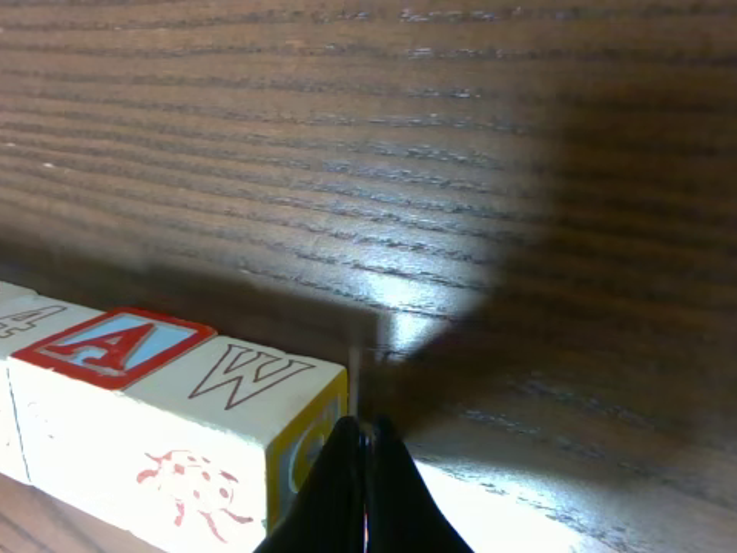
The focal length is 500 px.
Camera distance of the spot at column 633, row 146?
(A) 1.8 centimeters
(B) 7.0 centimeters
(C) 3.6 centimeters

B

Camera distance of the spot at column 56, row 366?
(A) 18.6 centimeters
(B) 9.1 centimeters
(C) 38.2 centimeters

B

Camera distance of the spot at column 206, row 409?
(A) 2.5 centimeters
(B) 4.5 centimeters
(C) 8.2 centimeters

C

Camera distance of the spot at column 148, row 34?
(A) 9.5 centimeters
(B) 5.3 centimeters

A

